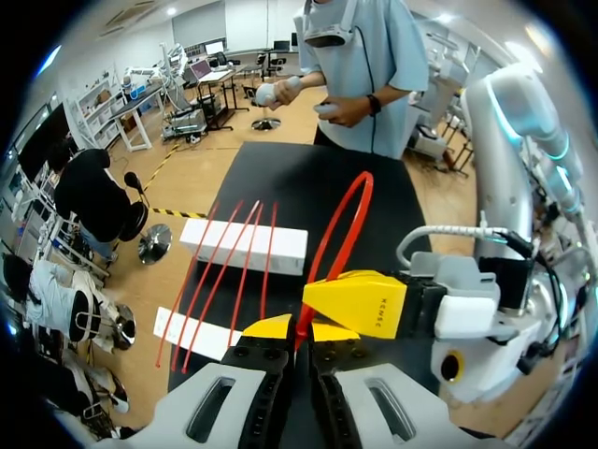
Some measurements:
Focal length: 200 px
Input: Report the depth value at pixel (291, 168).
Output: 2.2 feet or so.
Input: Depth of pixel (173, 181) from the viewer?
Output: Estimated at 5.6 feet.
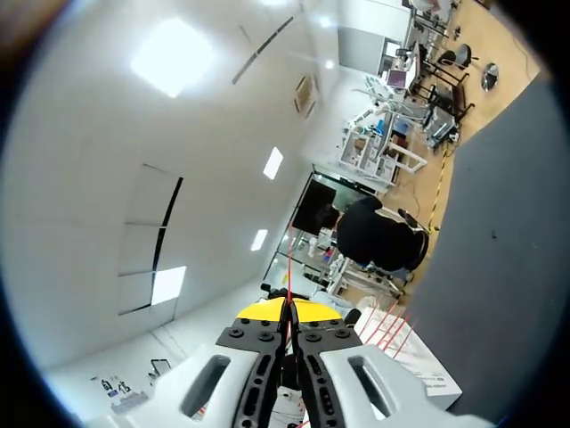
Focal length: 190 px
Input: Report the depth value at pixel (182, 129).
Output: 4.9 feet or so.
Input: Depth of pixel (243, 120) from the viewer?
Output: Estimated at 7.5 feet.
